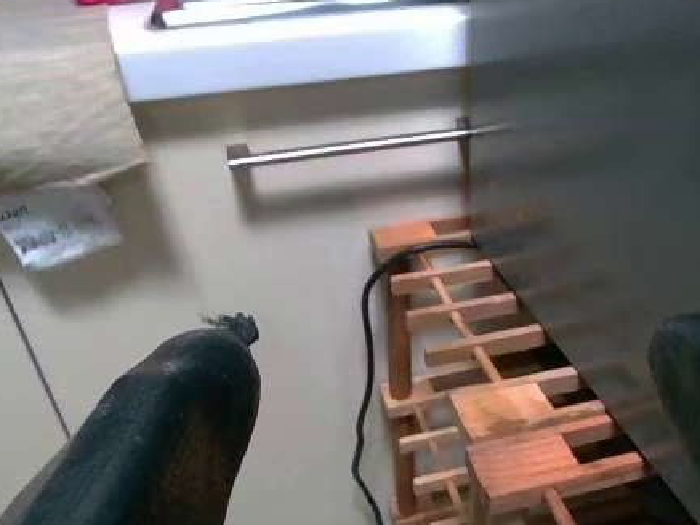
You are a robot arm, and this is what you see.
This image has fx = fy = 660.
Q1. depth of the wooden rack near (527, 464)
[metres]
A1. It's 0.333m away.

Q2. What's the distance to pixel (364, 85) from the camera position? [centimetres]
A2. The depth is 48.9cm.

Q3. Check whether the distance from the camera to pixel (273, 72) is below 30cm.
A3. No.

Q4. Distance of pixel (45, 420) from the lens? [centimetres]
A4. Estimated at 59.1cm.

